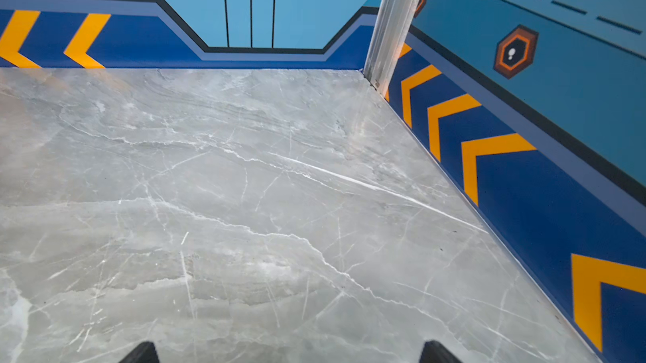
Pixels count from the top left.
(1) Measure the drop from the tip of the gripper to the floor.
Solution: around 8.6cm
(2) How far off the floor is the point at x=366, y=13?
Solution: around 6.8cm
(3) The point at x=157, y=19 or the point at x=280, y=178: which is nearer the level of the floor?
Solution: the point at x=280, y=178
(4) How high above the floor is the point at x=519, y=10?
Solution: around 13.3cm
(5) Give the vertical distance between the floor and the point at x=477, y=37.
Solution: around 9.8cm
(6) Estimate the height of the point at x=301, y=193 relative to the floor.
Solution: around 0.0cm
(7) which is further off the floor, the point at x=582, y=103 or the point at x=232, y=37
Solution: the point at x=582, y=103
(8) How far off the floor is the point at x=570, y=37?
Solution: around 13.1cm
